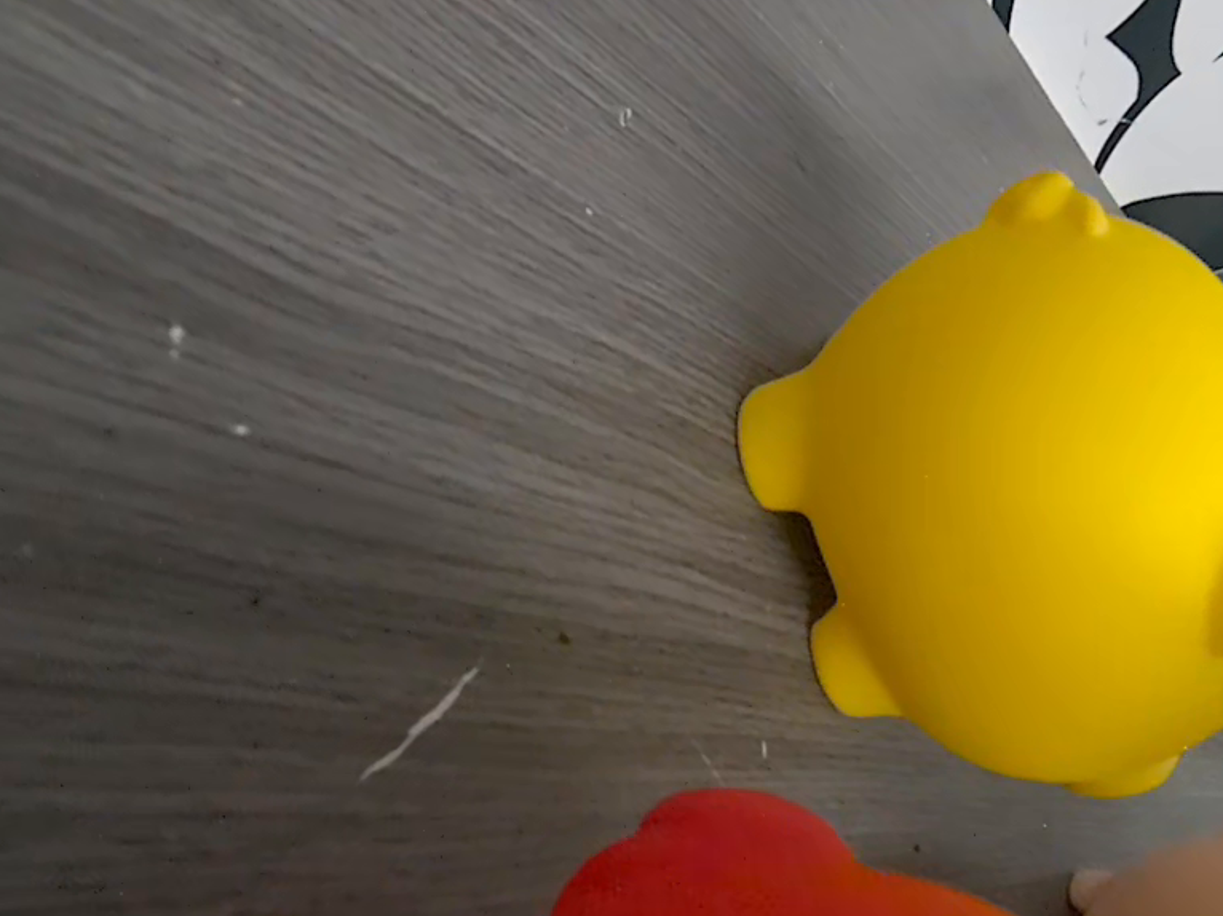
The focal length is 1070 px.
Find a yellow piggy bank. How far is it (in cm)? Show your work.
Position in the image: (1092, 551)
Opposite edges: (890, 280), (1190, 744)
Apparent span = √((1190 − 890)² + (744 − 280)²) = 553 px
Real span ≈ 10.3 cm
Distance from the camera = focal length × real span ÷ apparent span = 1070 × 10.3 ÷ 553 = 19.9 cm
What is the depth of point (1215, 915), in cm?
27.4
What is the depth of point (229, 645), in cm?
12.5
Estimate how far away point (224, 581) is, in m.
0.127
